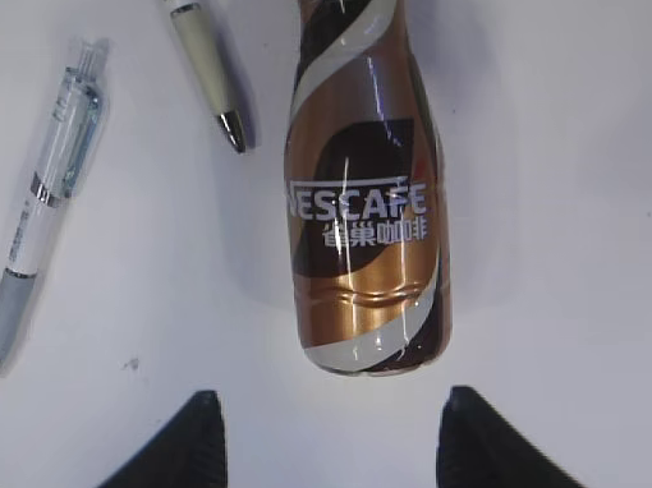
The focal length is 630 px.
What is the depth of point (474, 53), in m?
0.243
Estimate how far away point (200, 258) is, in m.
0.263
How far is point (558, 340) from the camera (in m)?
0.271
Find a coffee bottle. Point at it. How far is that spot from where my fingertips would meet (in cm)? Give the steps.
Where the fingertips would meet: pixel (328, 406), depth ~ 12.1 cm
Coffee bottle: pixel (364, 197), depth ~ 20.0 cm
Forward = object depth - fingertip depth = 20.0 - 12.1 = 7.9 cm
Right of the fingertips ~ 1.1 cm
Down from the fingertips ~ -5.0 cm
Straight-line distance = sqrt(forward**2 + right**2 + down**2) = sqrt(7.9**2 + 1.1**2 + (-5.0)**2) = 9.4 cm
